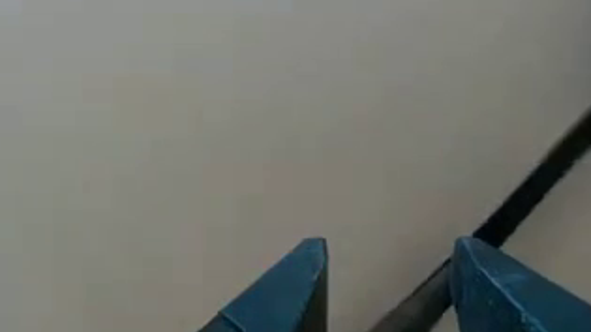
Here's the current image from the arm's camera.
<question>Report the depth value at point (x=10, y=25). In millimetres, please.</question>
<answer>roughly 156 mm</answer>
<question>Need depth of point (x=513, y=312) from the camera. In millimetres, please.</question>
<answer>roughly 78 mm</answer>
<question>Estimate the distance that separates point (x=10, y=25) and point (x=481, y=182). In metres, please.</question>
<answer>roughly 0.118 m</answer>
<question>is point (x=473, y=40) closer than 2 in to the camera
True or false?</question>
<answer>false</answer>
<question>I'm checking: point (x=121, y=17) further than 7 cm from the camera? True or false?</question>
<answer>true</answer>
